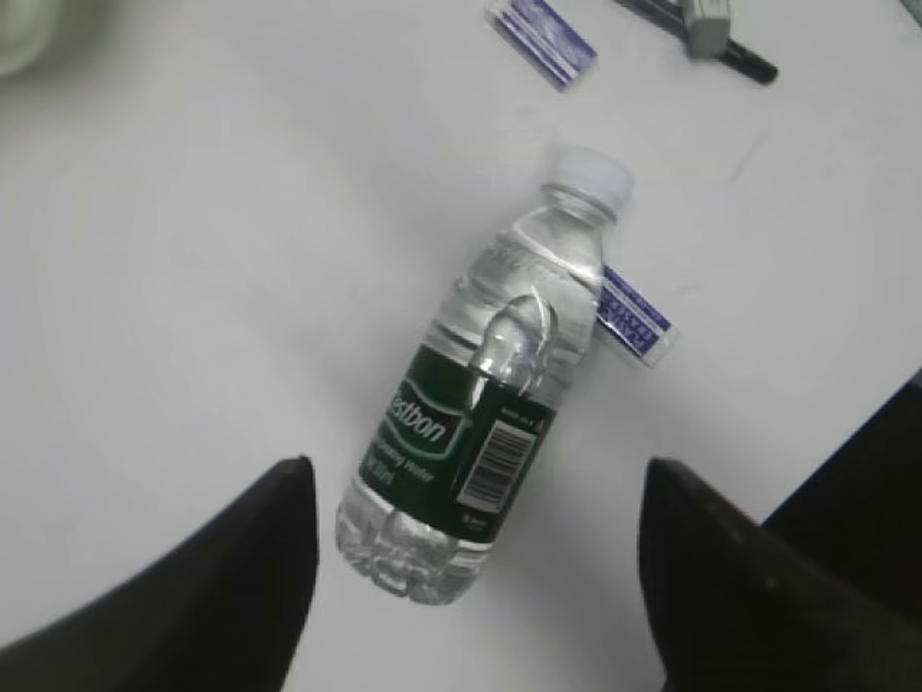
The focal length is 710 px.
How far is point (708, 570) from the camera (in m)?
0.091
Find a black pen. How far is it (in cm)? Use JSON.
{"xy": [741, 58], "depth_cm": 30.1}
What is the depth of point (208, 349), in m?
0.295
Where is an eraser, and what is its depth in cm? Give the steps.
Location: (625, 316)
Edge pixels: (612, 336), (645, 299)
Apparent span = √((645 - 612)² + (336 - 299)²) = 50 px
True span ≈ 2.0 cm
Depth = focal length · true span / apparent span = 710 · 2.0 / 50 = 28.4 cm
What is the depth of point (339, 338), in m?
0.299
